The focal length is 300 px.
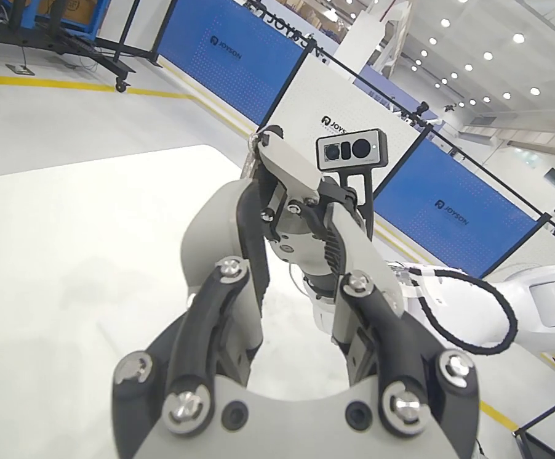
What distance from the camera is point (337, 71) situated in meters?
2.88

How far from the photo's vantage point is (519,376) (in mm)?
2437

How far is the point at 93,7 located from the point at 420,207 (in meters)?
3.51

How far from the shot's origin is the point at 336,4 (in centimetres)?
571.6

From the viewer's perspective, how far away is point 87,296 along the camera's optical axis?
0.954 feet

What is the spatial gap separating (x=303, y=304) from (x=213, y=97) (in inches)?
126.89

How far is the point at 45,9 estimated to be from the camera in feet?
6.70

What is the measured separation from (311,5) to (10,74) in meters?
6.10

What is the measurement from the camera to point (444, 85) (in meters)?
5.74

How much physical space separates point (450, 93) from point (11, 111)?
7.02 m

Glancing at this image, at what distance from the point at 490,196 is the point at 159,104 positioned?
324.1 centimetres

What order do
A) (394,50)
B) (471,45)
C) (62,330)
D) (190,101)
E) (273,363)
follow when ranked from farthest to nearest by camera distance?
(394,50) → (471,45) → (190,101) → (273,363) → (62,330)

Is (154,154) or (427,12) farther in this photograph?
(427,12)

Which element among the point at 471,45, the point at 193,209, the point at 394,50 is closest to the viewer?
the point at 193,209

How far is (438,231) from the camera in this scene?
3070 millimetres

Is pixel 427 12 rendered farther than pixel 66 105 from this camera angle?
Yes

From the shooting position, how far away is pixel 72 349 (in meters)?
0.25

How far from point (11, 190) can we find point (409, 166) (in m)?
3.13

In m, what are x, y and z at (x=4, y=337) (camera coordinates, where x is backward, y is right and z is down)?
(-0.231, -0.209, 0.083)

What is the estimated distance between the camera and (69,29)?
7.525 ft

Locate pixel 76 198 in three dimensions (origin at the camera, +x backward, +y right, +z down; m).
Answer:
(-0.365, -0.243, -0.037)

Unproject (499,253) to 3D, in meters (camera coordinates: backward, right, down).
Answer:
(-2.954, 2.406, 0.269)

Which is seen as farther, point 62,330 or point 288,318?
point 288,318
